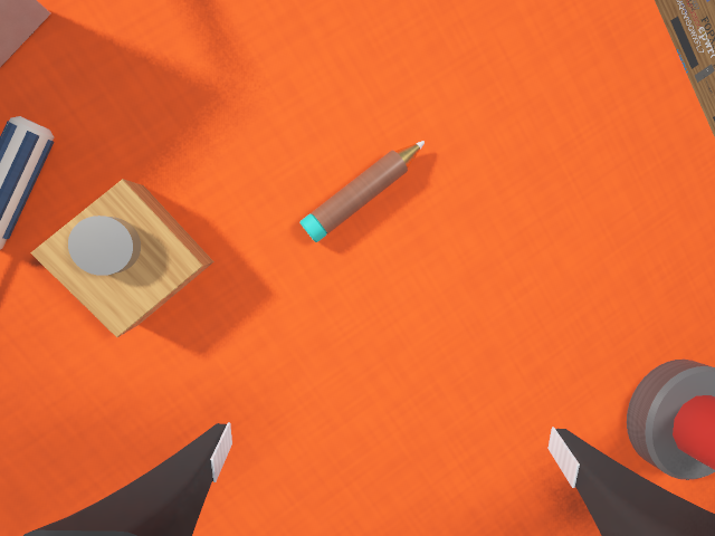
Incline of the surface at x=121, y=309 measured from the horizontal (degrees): 0 degrees
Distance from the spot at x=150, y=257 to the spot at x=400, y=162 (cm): 15.6 centimeters
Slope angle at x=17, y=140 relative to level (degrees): 7 degrees
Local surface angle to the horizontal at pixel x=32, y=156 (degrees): 68 degrees
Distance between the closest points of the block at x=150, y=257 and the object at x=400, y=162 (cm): 6.0 centimeters
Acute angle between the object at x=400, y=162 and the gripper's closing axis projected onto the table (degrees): 39 degrees
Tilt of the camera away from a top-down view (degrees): 10 degrees
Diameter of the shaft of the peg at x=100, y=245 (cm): 3.1 centimeters
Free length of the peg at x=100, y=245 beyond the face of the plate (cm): 1.1 centimeters
